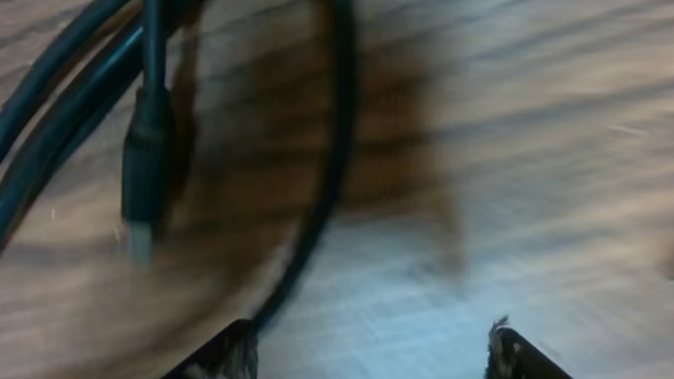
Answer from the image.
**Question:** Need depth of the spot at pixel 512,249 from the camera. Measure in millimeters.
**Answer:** 103 millimeters

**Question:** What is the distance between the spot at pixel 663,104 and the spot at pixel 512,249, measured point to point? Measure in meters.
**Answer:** 0.044 meters

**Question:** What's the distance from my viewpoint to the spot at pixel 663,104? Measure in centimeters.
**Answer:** 9.0 centimeters

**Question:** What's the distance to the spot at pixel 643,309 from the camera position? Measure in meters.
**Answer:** 0.106 meters

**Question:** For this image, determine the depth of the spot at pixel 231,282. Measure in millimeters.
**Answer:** 108 millimeters

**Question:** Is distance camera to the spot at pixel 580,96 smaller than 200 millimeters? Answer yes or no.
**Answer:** Yes

